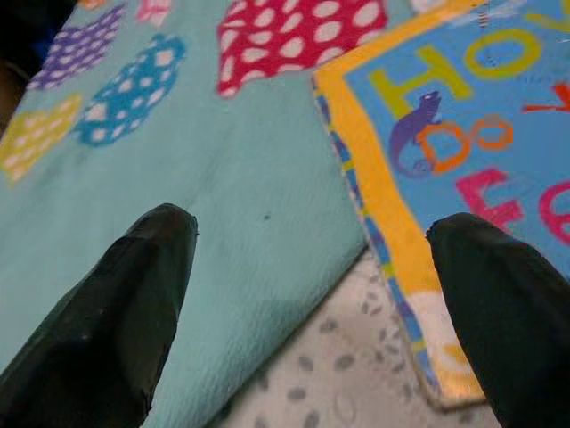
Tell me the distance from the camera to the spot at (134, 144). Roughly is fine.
12 in

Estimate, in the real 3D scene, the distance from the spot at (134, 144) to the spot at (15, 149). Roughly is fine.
9 in

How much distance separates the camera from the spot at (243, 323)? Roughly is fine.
6 in

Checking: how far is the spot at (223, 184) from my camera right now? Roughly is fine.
9 in

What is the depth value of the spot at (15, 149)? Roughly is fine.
17 in

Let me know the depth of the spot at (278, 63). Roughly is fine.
10 in

